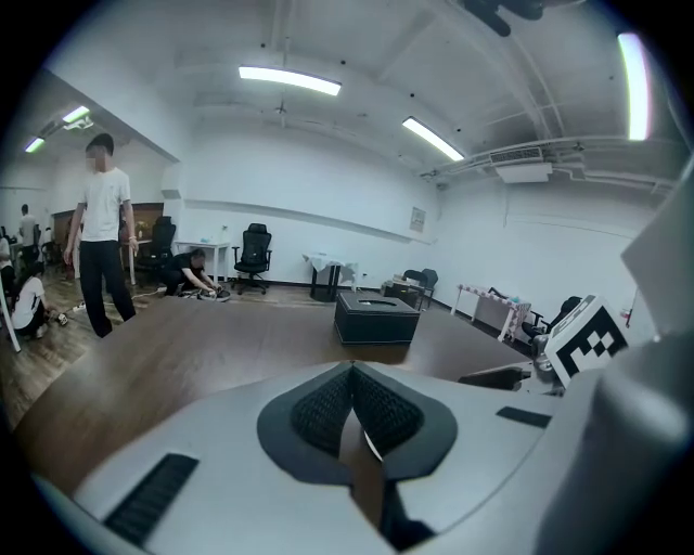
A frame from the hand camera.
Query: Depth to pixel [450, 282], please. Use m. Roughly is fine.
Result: 3.85
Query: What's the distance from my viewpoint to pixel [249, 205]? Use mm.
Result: 2809
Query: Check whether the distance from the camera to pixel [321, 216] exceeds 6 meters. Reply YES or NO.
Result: NO
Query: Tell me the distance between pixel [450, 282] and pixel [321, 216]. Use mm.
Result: 3517
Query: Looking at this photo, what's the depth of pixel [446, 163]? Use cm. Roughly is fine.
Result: 288
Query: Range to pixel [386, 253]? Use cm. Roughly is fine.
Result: 412
